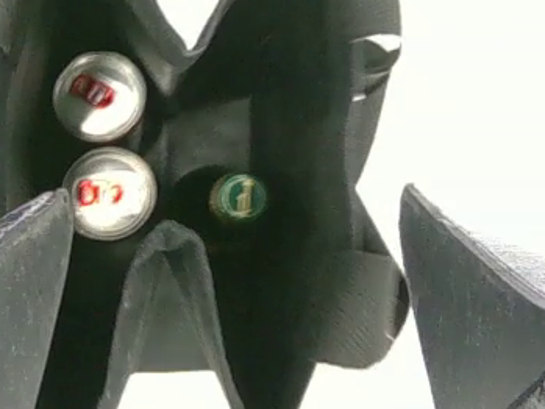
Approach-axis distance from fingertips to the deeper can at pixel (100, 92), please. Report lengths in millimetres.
162 mm
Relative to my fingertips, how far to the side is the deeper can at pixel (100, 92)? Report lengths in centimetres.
Left: 7.9 cm
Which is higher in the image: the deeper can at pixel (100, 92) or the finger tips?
The deeper can at pixel (100, 92)
